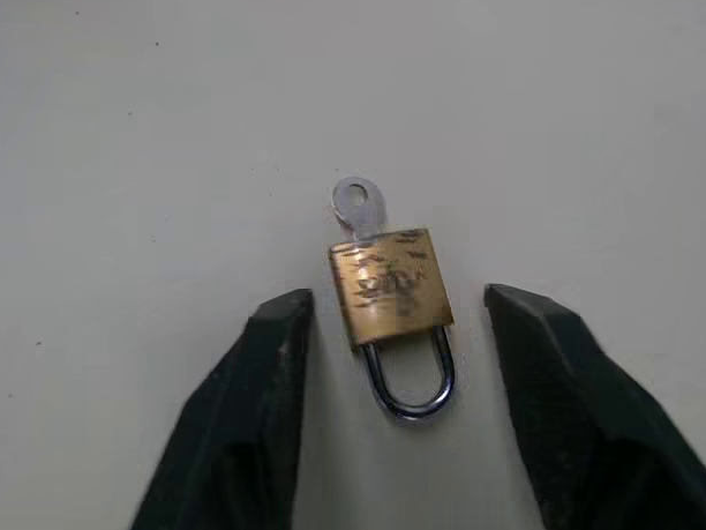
pixel of the brass padlock	<390, 286>
the surface at <155, 236> z-depth	4.2 inches
silvery shackle position in the image	<413, 380>
